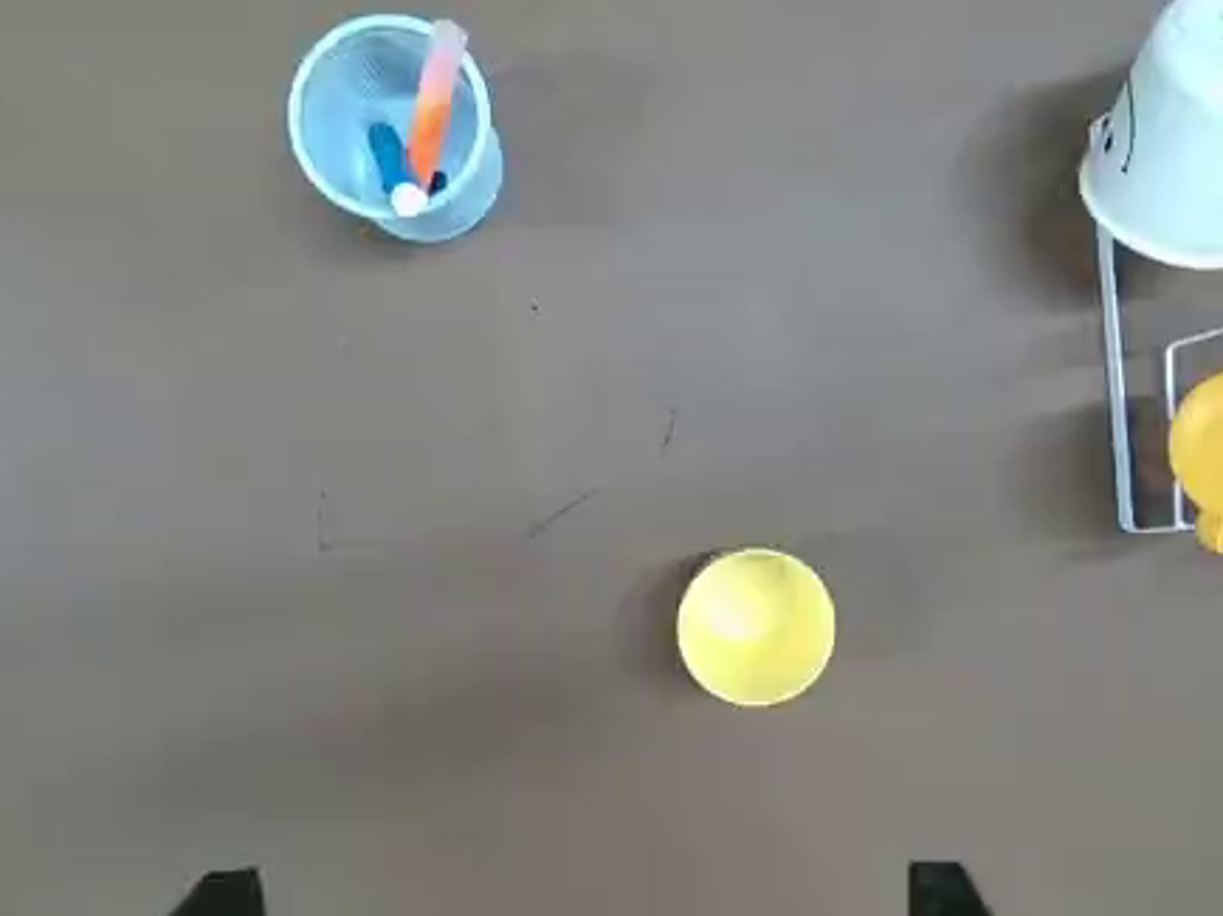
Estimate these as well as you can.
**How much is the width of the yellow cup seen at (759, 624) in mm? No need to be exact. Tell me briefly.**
Probably around 77mm.

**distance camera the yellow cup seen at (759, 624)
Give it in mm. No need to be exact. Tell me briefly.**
545mm.

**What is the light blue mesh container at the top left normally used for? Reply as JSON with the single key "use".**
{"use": "holding pens and markers"}

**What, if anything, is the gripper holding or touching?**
The gripper is not holding or touching anything.

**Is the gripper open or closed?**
The gripper is open.

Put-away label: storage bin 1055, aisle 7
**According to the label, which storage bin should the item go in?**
Storage bin 1055

